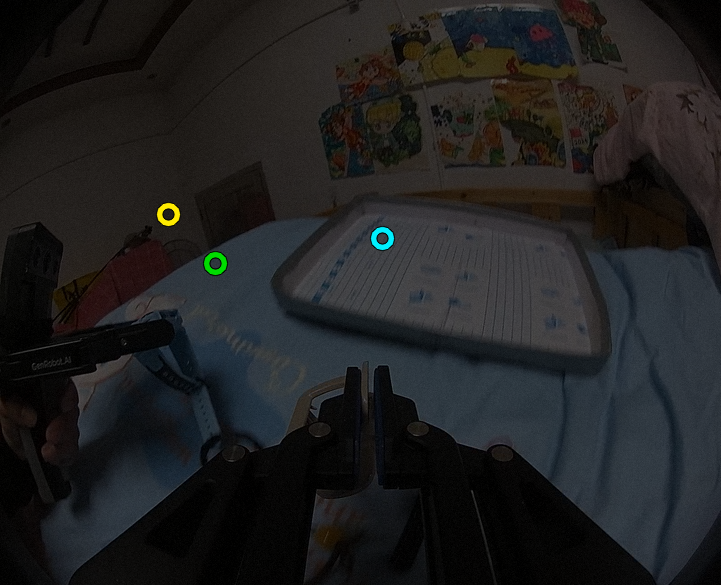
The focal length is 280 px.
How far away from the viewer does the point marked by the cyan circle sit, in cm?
38.2

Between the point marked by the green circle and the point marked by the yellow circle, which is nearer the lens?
point marked by the green circle

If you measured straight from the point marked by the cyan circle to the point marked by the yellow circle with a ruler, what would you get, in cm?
237.3

